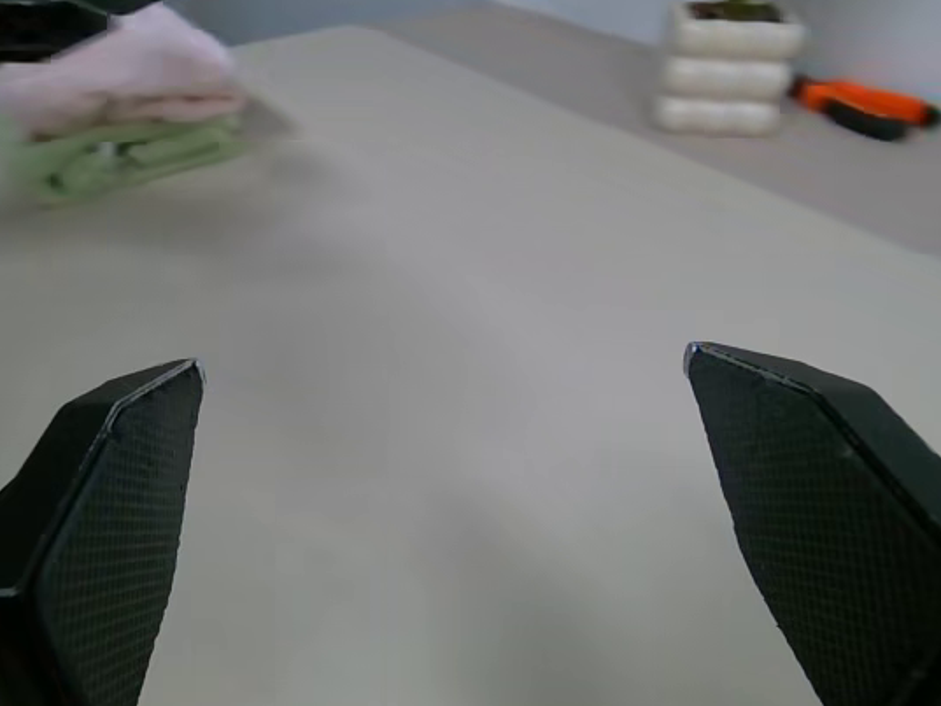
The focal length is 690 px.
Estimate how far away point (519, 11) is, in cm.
80.6
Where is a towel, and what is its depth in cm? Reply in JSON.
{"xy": [97, 162], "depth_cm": 44.1}
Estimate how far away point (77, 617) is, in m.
0.061
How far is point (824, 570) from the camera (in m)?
0.069
